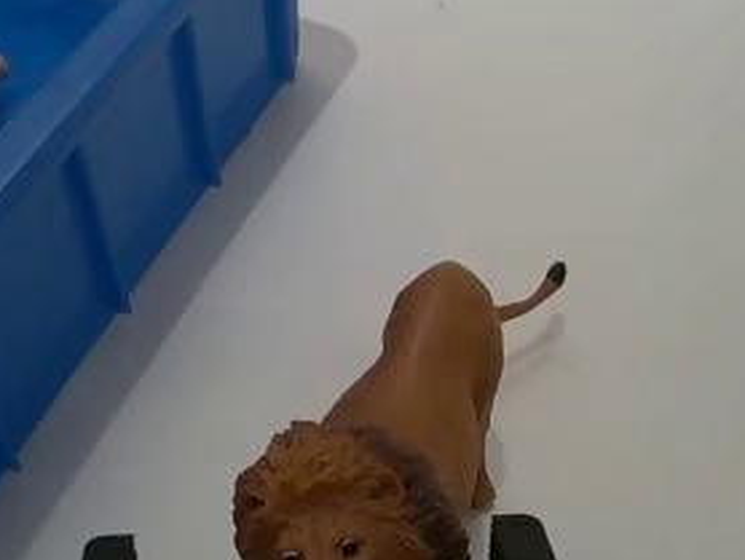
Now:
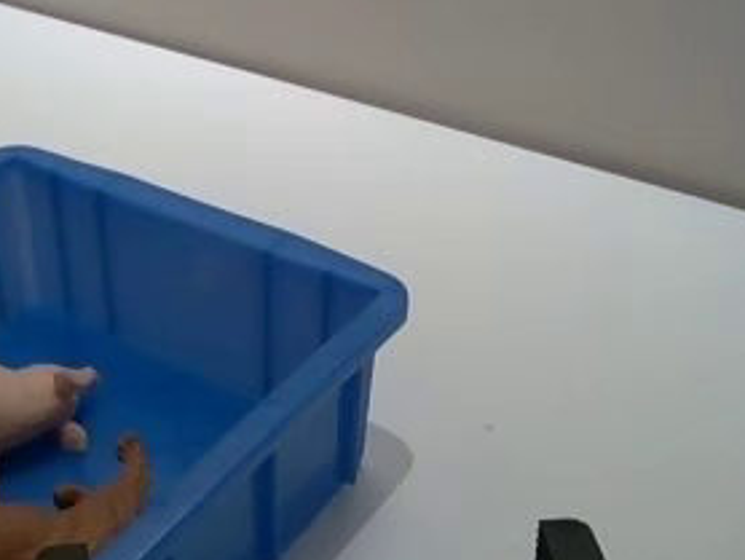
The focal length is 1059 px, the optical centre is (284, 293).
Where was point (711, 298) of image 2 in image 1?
out of view
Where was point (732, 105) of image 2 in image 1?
out of view
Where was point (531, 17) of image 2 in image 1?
out of view
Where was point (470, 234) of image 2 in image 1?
out of view
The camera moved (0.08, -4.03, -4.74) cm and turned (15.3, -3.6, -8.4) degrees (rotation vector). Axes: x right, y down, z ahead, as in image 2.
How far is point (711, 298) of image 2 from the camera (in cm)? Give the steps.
Same point in image 1: out of view, so can't triangulate
Depth ≈ 46.0 cm
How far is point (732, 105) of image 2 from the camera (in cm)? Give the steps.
Same point in image 1: out of view, so can't triangulate
Depth ≈ 51.4 cm
